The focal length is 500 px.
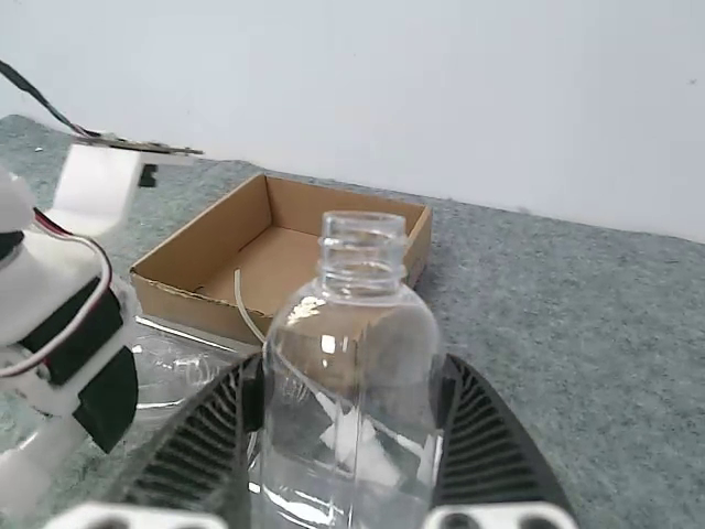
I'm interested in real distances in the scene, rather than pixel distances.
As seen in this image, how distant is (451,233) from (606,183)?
139 millimetres

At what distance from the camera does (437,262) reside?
404 mm

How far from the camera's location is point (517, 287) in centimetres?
37.9

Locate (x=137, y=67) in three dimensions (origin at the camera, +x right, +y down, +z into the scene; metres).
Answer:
(-0.240, -0.209, 0.528)

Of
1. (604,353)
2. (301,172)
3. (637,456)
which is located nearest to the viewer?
(637,456)

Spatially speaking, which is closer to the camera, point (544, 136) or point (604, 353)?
point (604, 353)

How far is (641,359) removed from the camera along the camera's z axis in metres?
0.32

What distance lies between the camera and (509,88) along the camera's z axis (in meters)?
0.41

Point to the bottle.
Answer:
(353, 320)

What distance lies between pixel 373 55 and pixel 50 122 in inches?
17.41

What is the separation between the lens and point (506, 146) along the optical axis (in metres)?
0.44

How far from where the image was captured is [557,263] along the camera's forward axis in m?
0.40

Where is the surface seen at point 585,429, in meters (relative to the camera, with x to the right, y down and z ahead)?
(0.124, 0.092, 0.279)

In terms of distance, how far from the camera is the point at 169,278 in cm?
34.4

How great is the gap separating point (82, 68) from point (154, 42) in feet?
0.38

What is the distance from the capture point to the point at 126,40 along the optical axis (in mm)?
514

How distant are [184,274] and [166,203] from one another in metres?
0.15

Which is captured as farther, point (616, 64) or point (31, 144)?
point (31, 144)
